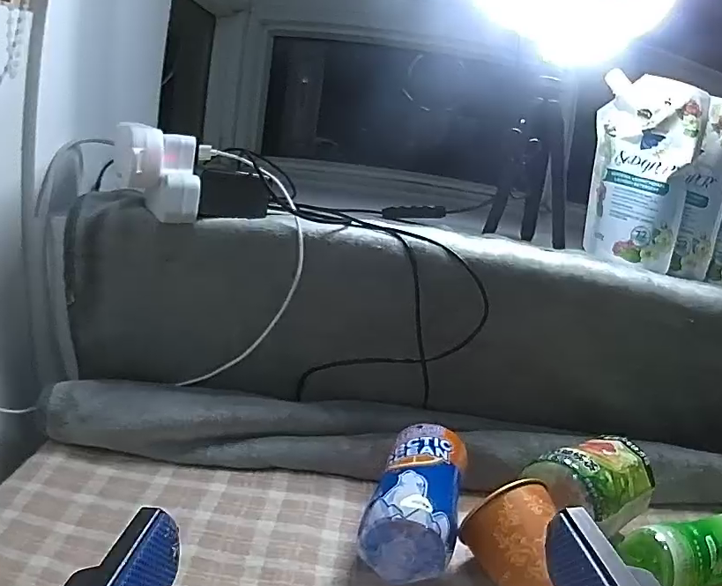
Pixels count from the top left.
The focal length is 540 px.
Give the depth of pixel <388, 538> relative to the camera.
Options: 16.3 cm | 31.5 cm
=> 31.5 cm
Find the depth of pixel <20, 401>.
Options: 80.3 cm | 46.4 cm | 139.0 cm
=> 46.4 cm
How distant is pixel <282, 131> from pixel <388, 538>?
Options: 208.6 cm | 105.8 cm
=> 105.8 cm
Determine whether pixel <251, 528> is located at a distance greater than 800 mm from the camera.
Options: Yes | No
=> No
